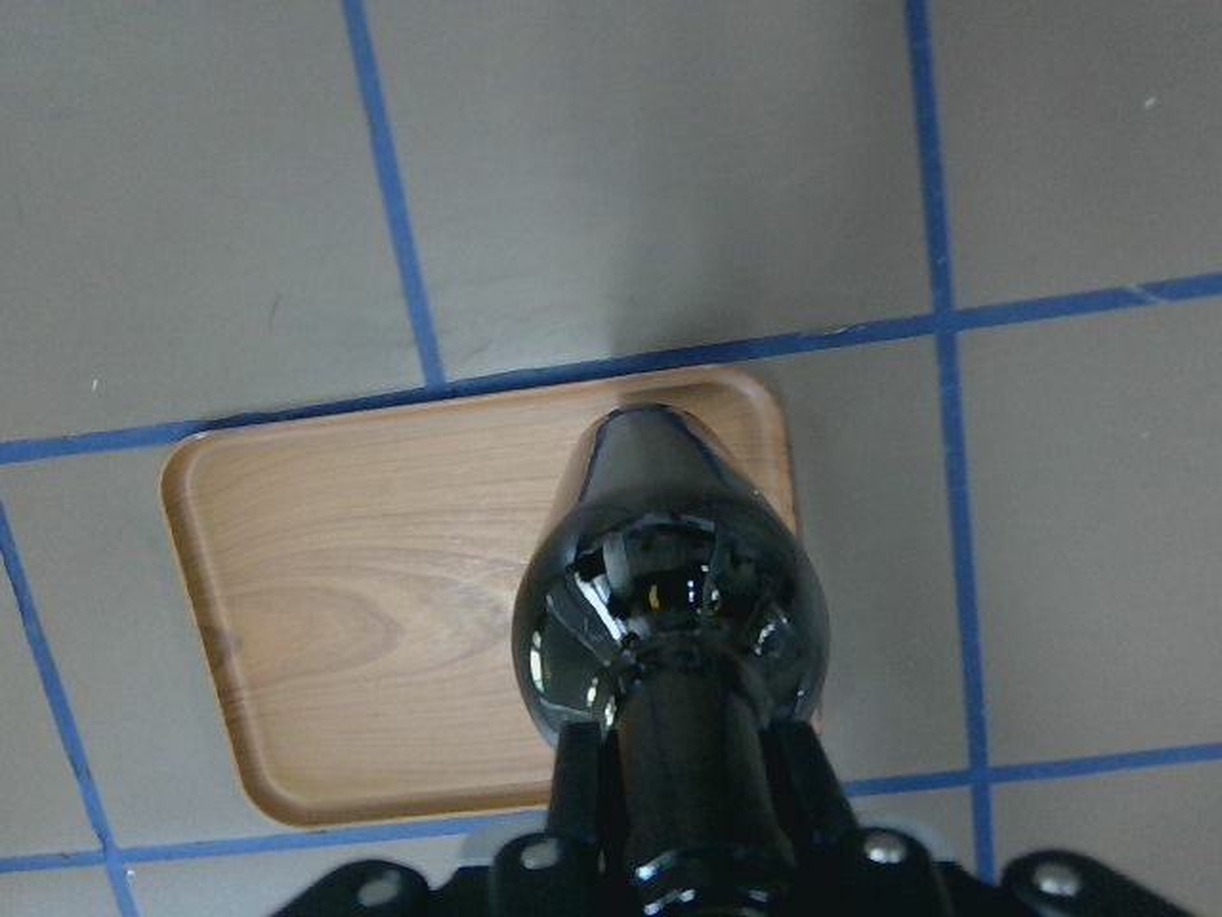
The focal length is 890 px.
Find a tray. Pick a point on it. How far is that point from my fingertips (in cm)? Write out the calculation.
Where the fingertips would meet: pixel (684, 779), depth ≈ 16.0 cm
Tray: pixel (354, 549), depth ≈ 45.5 cm
Ahead = object depth - fingertip depth = 45.5 - 16.0 = 29.5 cm
Right of the fingertips ≈ -14.7 cm
Down from the fingertips ≈ -1.3 cm
Straight-line distance = √(ahead² + right² + down²) = √(29.5² + (-14.7)² + (-1.3)²) = 33.0 cm
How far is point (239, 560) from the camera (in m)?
0.459
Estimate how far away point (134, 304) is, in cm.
43.2
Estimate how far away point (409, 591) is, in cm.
45.9
